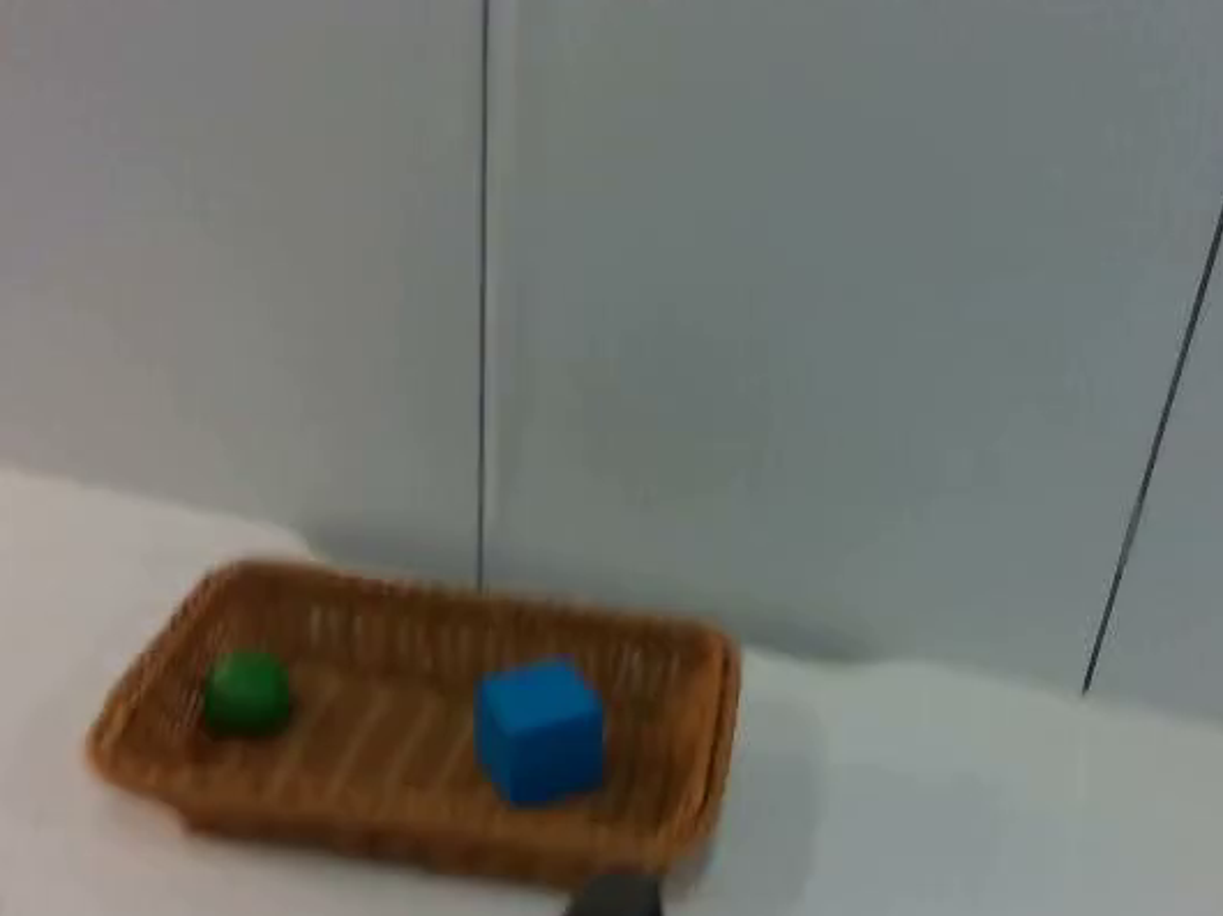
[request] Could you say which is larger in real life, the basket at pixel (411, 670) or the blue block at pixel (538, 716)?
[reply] The basket.
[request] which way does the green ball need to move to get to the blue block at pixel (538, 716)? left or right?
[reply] Right.
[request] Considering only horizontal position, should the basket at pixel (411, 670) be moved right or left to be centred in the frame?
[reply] Right.
